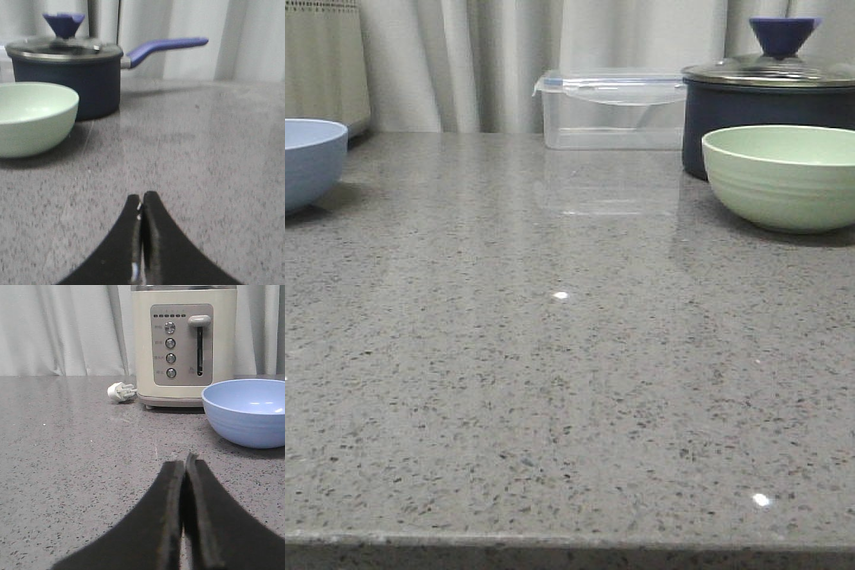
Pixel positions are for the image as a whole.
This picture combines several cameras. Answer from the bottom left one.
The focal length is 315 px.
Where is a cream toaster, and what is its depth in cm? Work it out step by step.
Pixel: (184, 341)
Opposite edges: (135, 345), (234, 344)
Size in pixels = sqrt((234 - 135)^2 + (345 - 344)^2) = 99 px
Physical size: about 13.7 cm
Depth = focal length * physical size / size in pixels = 315 * 13.7 / 99 = 43.6 cm
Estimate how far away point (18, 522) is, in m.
0.245
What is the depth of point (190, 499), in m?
0.097
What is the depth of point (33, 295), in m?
0.656
